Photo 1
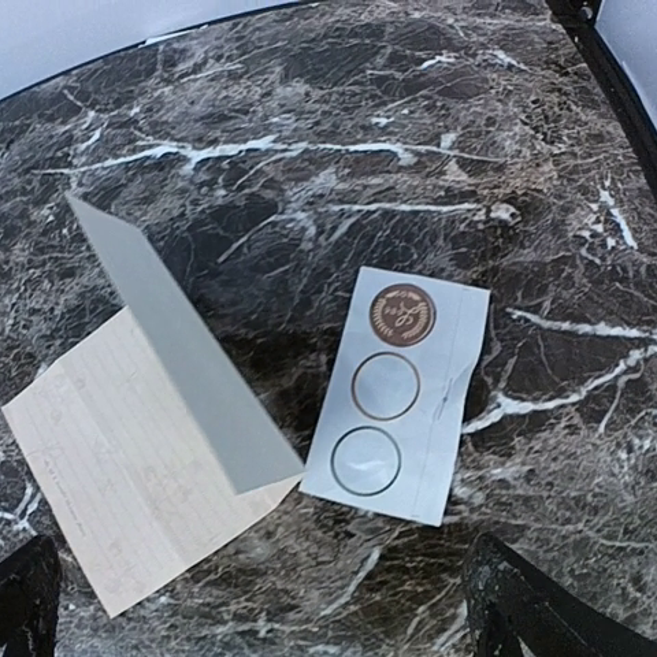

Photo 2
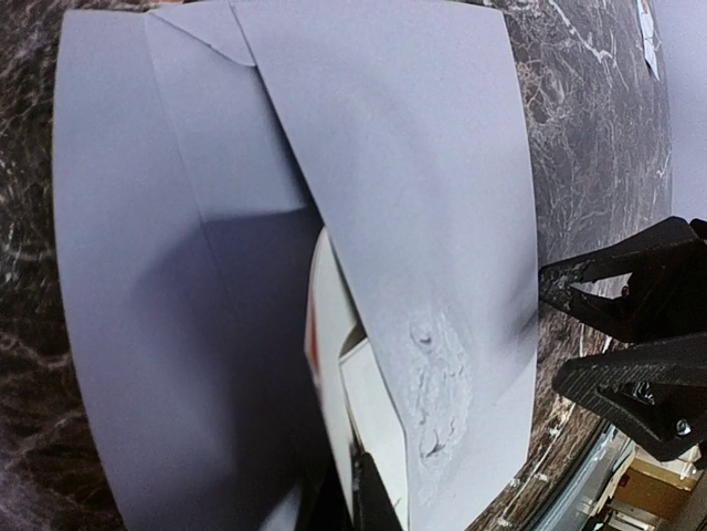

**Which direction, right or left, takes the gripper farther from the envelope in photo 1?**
right

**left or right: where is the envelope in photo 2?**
left

